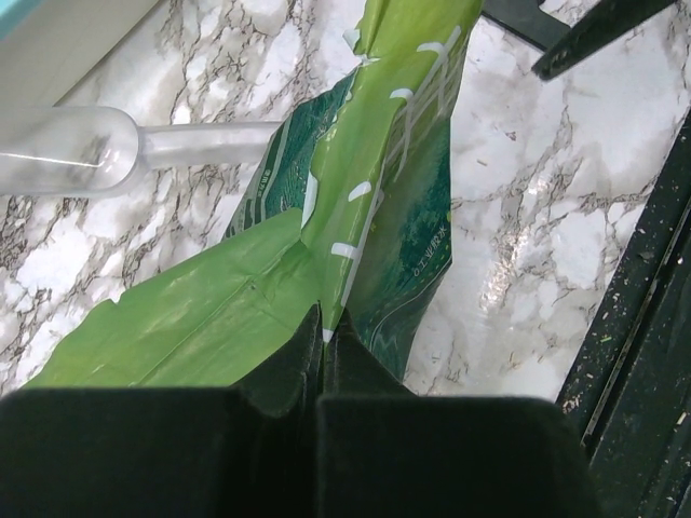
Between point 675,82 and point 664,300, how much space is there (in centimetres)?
16.5

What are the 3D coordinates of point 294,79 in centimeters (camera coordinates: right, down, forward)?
(-4.1, -14.0, 32.0)

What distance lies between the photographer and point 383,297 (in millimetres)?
167

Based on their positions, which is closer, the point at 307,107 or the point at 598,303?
the point at 307,107

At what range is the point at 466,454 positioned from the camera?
0.102 feet

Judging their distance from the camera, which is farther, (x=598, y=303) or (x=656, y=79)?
(x=656, y=79)

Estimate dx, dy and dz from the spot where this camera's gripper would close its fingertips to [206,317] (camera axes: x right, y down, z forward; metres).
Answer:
(-0.047, 0.001, 0.009)

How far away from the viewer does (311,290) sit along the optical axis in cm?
16.3

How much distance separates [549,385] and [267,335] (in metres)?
0.221

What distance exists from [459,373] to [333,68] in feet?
0.798

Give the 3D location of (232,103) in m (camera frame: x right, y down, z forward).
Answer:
(-0.087, -0.122, 0.318)

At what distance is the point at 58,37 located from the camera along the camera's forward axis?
27.0 cm

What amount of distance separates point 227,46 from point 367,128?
25.8cm

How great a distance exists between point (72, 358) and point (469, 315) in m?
0.234

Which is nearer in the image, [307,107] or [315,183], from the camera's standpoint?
[315,183]

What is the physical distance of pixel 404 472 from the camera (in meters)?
0.030

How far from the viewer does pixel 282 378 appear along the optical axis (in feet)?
0.281

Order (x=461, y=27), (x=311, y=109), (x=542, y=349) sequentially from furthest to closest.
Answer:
(x=542, y=349) → (x=311, y=109) → (x=461, y=27)

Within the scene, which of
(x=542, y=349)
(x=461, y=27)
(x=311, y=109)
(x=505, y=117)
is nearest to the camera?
(x=461, y=27)

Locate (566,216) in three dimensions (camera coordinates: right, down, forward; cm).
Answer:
(15.7, -3.5, 30.3)

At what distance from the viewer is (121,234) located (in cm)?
30.6

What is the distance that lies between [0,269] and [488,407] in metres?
0.378

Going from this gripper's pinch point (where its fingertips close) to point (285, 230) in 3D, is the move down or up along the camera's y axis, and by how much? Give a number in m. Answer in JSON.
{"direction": "up", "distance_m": 0.032}

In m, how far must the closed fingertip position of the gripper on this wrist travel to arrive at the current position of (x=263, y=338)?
0.027

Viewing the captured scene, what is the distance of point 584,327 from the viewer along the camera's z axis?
0.963 ft

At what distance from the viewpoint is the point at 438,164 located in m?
0.176

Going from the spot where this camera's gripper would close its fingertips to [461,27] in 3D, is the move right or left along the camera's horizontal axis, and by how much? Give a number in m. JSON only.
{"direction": "right", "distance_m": 0.040}
